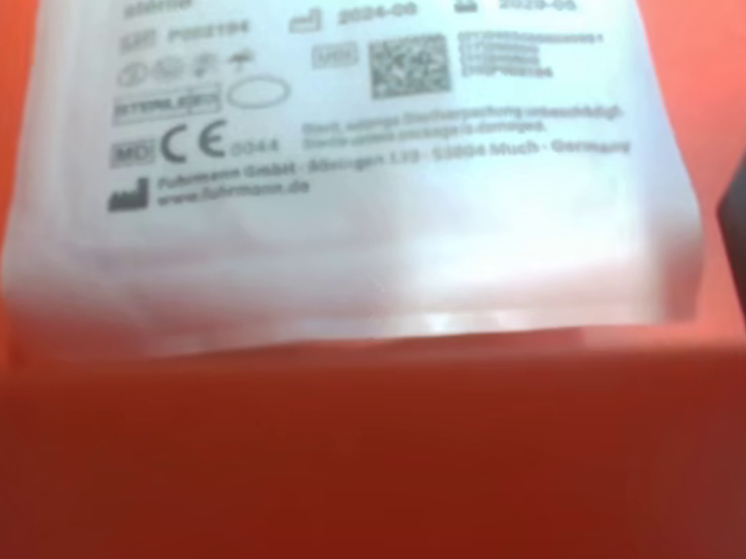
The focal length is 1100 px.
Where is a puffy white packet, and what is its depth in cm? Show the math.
Location: (285, 144)
Endpoints: (20, 154), (677, 154)
Span in pixels = 677 - 20 = 657 px
Actual span ~ 6.9 cm
Depth = focal length * actual span / span in pixels = 1100 * 6.9 / 657 = 11.6 cm
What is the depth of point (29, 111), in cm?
12.7
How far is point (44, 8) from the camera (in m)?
0.14
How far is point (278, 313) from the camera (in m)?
0.11
